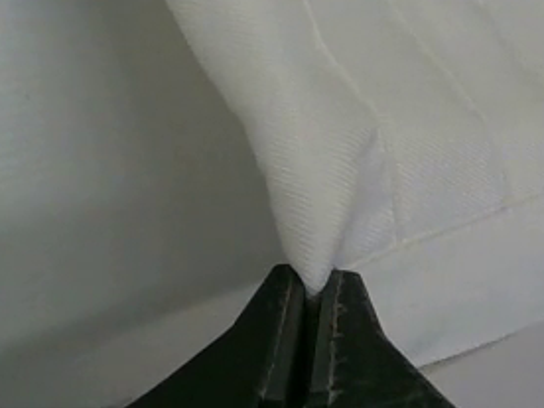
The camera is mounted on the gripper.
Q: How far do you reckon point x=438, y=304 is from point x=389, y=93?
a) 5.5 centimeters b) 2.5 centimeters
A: a) 5.5 centimeters
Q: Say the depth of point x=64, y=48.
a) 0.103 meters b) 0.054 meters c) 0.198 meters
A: c) 0.198 meters
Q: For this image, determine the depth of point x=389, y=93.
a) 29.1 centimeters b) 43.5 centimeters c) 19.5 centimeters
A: c) 19.5 centimeters
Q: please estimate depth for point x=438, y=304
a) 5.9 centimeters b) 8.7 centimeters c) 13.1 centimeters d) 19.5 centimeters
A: d) 19.5 centimeters
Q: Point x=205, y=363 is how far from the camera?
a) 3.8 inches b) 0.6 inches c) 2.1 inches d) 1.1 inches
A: a) 3.8 inches
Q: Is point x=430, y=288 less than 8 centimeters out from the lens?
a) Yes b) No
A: b) No
